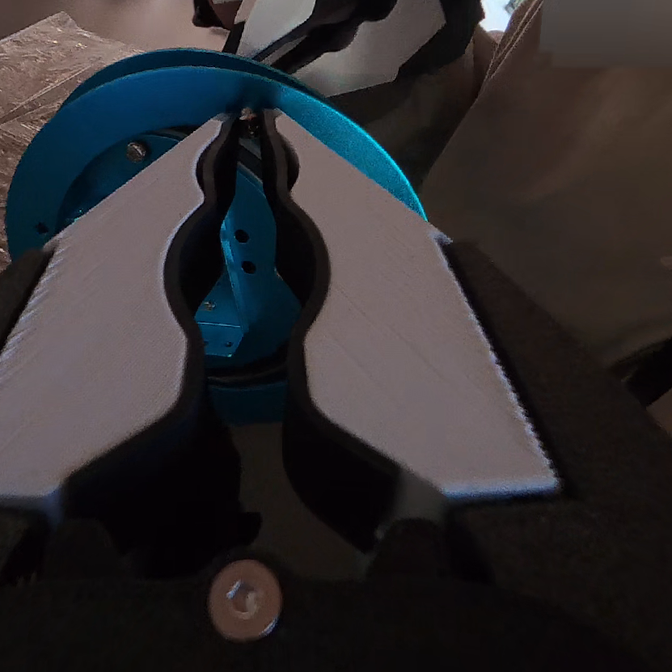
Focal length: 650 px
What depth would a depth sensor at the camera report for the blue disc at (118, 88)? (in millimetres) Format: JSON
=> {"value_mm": 140}
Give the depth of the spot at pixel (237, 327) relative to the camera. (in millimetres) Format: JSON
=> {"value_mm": 185}
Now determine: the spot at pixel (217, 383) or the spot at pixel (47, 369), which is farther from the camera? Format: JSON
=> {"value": "spot at pixel (217, 383)"}
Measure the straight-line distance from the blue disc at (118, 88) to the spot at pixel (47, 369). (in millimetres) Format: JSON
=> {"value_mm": 91}
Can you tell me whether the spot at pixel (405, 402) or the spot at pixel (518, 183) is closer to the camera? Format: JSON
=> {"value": "spot at pixel (405, 402)"}
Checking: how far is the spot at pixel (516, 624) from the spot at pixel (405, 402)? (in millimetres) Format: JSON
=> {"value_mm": 24}
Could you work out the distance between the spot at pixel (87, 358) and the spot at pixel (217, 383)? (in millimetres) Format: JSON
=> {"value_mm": 117}
